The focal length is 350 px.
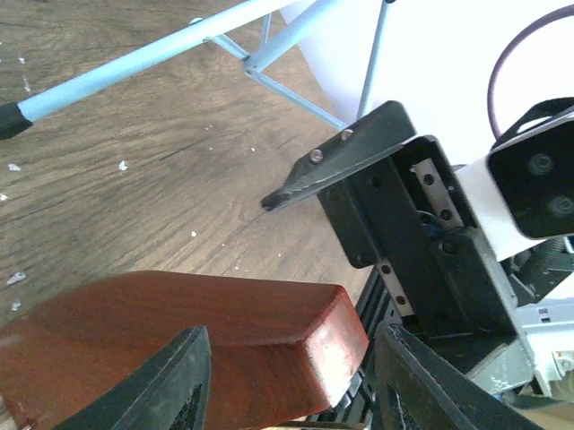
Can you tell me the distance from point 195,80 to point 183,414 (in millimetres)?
391

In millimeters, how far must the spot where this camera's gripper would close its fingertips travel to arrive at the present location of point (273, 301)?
41

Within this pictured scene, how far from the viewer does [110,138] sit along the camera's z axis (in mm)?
297

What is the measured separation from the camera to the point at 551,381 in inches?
50.74

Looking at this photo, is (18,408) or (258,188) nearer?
(18,408)

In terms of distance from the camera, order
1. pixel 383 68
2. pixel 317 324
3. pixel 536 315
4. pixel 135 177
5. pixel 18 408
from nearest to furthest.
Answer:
pixel 317 324 → pixel 18 408 → pixel 135 177 → pixel 536 315 → pixel 383 68

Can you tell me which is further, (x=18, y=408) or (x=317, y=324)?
(x=18, y=408)

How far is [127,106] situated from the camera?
320 millimetres

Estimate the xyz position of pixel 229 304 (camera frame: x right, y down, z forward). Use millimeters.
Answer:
(-26, 36, 146)

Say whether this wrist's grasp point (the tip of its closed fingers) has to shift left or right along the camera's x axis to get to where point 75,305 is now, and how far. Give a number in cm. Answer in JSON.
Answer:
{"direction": "left", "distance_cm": 12.1}

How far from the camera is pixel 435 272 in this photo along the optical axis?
18.1 centimetres

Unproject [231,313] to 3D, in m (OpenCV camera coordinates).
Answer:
(-0.023, 0.037, 0.137)

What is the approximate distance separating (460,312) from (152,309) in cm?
15.1

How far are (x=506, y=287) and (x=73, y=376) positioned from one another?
20.7 centimetres

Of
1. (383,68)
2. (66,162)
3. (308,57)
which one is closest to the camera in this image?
(66,162)

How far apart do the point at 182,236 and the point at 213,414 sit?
21.9 cm

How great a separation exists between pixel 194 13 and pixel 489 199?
42.7 centimetres

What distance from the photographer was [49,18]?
0.946ft

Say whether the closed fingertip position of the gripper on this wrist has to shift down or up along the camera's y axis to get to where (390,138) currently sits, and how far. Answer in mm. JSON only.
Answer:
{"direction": "up", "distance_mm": 70}

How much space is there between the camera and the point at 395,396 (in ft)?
0.26

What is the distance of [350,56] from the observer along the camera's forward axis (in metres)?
0.66

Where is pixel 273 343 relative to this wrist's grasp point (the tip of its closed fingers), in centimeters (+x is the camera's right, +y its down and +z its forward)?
(-0.6, 0.3, 1.1)

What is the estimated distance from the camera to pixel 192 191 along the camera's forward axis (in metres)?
0.35

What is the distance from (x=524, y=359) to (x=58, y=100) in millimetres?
303

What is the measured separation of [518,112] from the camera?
1.916ft

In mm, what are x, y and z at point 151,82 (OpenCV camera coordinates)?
(-140, -136, 350)

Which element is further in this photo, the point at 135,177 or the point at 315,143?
the point at 315,143
